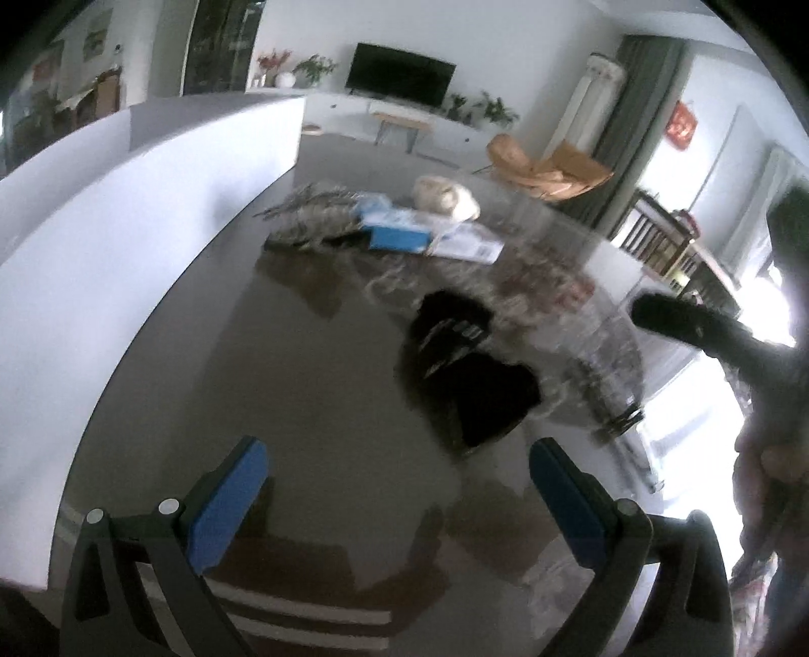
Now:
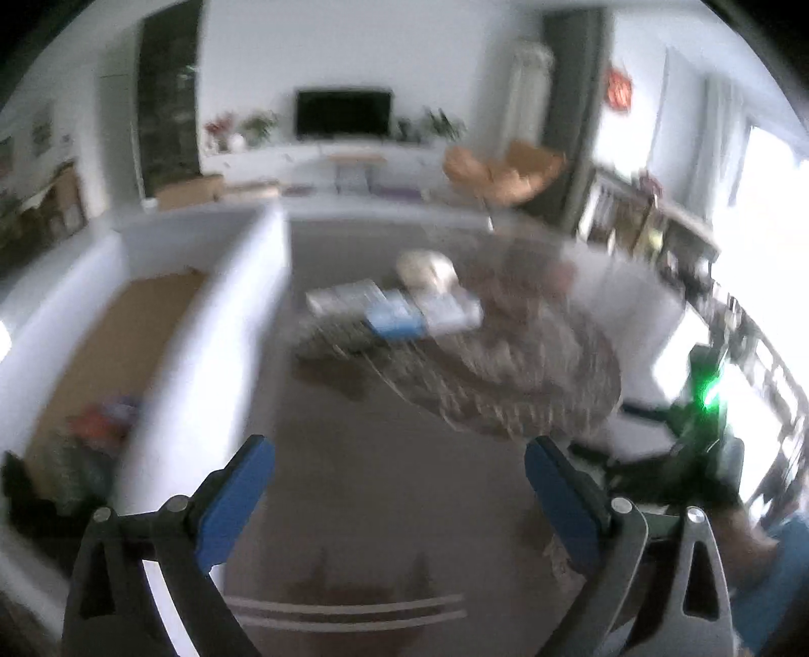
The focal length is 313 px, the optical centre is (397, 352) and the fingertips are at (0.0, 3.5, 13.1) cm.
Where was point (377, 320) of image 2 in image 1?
[372, 217]
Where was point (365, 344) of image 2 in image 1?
[348, 228]
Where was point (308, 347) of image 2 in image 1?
[280, 229]
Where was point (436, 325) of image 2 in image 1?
[442, 244]
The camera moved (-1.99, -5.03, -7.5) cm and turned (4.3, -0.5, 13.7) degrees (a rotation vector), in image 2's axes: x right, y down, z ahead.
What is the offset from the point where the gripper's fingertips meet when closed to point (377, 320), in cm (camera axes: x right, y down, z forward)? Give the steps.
Same point in image 1: (372, 217)
Lens distortion: too large to triangulate
Estimated depth ≈ 32.3 cm
Right of the camera = (x - centre x) · depth / focal length = (377 - 397) · 32.3 / 313 = -2.1 cm
Down from the camera = (y - centre y) · depth / focal length = (320 - 352) · 32.3 / 313 = -3.3 cm
Offset = (right, down, depth) - fingertips = (-2.1, -3.3, 32.3) - (0.0, 3.5, 13.1) = (-2.1, -6.8, 19.2) cm
Is that point where the fingertips would close? no
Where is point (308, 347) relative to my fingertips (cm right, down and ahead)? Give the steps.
Same point in image 1: (280, 229)
Lens distortion: too large to triangulate
Estimated depth ≈ 32.3 cm
Right of the camera ≈ -9.4 cm
Down from the camera ≈ -0.5 cm
Offset = (right, down, depth) - fingertips = (-9.4, -0.5, 32.3) - (0.0, 3.5, 13.1) = (-9.4, -4.0, 19.2) cm
Is that point where the fingertips would close? no
